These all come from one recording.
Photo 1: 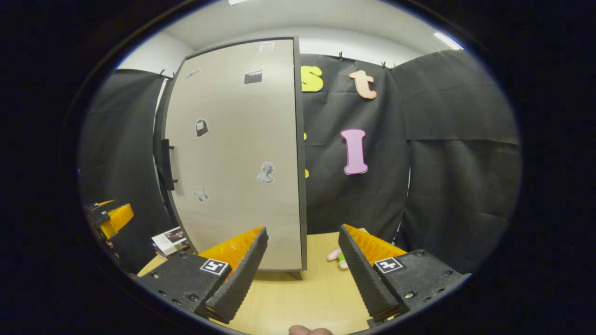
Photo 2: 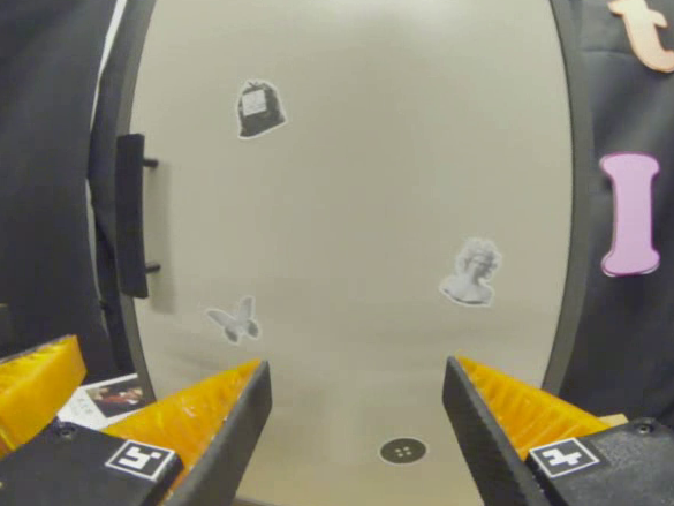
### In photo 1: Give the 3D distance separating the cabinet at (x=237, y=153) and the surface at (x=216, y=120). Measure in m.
0.096 m

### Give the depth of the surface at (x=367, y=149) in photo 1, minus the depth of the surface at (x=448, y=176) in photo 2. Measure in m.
0.700 m

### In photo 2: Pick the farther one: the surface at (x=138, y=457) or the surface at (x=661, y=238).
the surface at (x=661, y=238)

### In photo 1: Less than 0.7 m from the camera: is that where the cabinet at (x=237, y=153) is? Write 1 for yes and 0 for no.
1

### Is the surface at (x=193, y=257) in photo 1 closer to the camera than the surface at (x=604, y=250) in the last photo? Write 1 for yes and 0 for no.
1

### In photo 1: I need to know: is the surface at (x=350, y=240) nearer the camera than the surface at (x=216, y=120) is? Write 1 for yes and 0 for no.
1

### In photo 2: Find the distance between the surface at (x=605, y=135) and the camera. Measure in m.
0.735 m

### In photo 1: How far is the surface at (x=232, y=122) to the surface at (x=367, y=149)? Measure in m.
0.864 m

